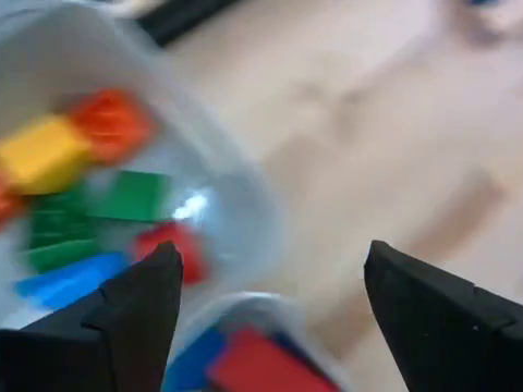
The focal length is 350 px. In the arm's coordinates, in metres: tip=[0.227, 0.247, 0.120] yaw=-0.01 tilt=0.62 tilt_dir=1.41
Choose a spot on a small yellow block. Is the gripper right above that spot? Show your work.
Small yellow block: at (38, 158)
Spot straight below the gripper: (238, 277)
Gap right in the picture ≈ -0.106 m
Gap up in the picture ≈ 0.057 m
Picture right, in the arm's axes = (cos(yaw), sin(yaw)) = (cos(-0.01), sin(-0.01)) = (1.000, -0.010)
Picture up, in the arm's axes = (-sin(yaw), cos(yaw)) = (0.010, 1.000)
Move = gap right * picture right + gap up * picture up = -0.106 * (1.000, -0.010) + 0.057 * (0.010, 1.000) = (-0.105, 0.058) m
New position = tip + move = (0.227, 0.247) + (-0.105, 0.058) = (0.122, 0.305) m
Length of the move = sqrt((-0.105)^2 + 0.058^2) = 0.120 m
Lined up (within 0.02 m)? 0.120 >= 0.02, so no
